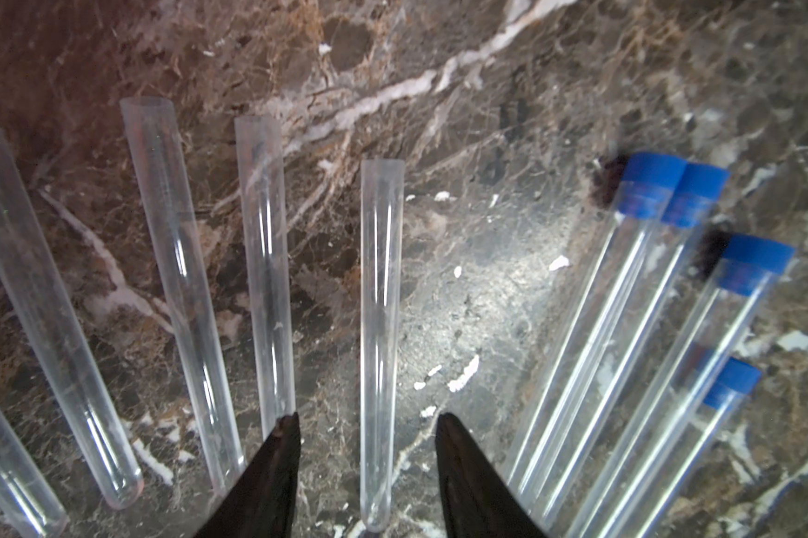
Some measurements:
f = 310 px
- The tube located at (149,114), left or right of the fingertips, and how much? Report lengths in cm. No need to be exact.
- 8 cm left, approximately.
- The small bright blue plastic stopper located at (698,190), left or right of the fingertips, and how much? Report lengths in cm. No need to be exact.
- 11 cm right, approximately.
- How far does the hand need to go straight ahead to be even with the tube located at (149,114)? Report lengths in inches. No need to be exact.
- The tube located at (149,114) is 2 in ahead.
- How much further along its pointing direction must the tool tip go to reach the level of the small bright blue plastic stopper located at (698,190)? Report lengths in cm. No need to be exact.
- I'd say 4 cm.
